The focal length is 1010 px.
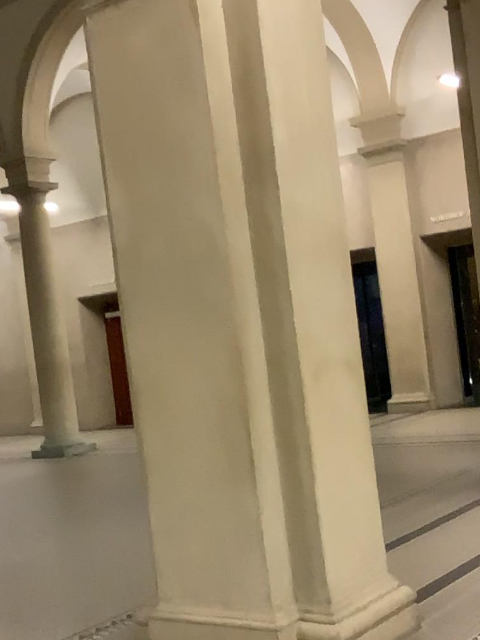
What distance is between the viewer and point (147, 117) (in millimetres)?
4504

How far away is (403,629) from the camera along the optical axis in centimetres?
457

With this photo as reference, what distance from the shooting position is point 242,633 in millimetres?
4347

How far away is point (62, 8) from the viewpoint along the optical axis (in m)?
4.79

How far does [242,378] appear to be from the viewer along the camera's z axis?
436 cm

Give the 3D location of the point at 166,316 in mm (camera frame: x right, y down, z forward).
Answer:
(-329, -14, 4511)

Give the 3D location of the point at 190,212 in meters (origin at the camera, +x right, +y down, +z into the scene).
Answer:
(-0.22, -0.47, 4.41)

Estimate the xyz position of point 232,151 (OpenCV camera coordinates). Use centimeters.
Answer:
(-3, -72, 437)

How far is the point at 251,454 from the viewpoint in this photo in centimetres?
438

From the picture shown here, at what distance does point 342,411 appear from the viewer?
15.1 ft

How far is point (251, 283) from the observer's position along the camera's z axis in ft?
14.3

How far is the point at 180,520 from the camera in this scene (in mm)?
4526
